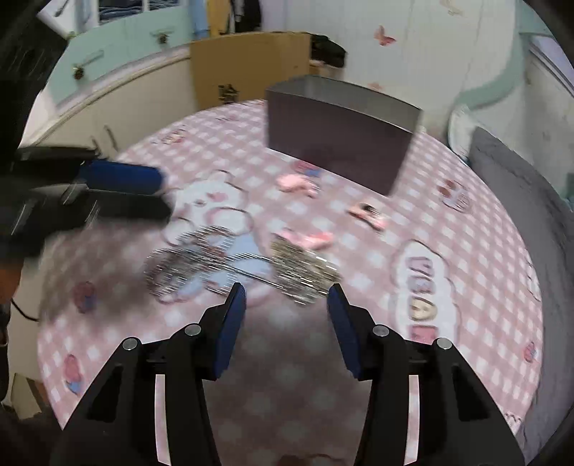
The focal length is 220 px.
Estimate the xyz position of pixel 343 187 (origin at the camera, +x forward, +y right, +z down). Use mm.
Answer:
(190, 51, -41)

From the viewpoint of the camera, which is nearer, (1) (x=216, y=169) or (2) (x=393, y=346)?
(2) (x=393, y=346)

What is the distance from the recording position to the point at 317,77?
0.716 ft

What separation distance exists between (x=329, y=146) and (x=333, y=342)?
157mm

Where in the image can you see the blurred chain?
(230, 264)

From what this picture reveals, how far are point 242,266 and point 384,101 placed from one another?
0.737 feet

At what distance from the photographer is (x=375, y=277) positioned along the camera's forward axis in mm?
137

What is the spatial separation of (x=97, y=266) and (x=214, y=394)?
0.137m

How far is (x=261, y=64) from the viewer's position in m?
0.616

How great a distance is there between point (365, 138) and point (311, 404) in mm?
186

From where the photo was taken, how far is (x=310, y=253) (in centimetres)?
14.8

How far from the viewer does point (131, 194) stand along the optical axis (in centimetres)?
8.0

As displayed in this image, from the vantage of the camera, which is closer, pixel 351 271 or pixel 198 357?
pixel 198 357

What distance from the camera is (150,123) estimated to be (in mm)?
732

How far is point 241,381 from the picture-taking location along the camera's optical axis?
0.097 metres

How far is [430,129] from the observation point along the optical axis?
1054mm

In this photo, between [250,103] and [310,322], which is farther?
[250,103]

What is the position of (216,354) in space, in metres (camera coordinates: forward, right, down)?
(0.067, -0.024, 0.042)
